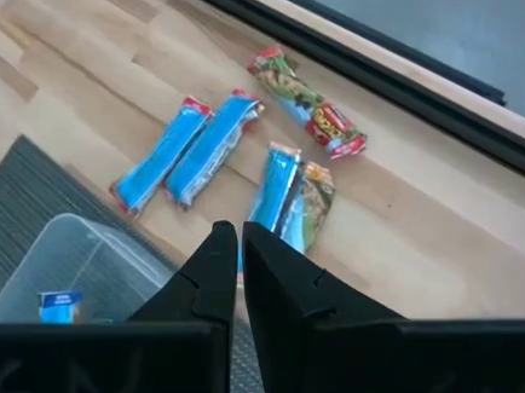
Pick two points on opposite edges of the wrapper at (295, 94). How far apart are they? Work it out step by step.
Physical size ≈ 12.7 cm
Opposite edges: (258, 56), (354, 153)
Size in the image = √((354 - 258)² + (153 - 56)²) = 136 px
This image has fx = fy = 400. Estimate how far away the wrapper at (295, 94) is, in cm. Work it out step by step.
Distance from the camera = focal length × physical size / size in the image = 400 × 12.7 / 136 = 37.4 cm
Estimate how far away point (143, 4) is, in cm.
44.8
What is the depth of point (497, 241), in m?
0.307
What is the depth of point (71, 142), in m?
0.440
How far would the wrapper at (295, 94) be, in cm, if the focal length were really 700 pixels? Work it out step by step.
Distance from the camera = focal length × physical size / size in the image = 700 × 12.7 / 136 = 65.4 cm
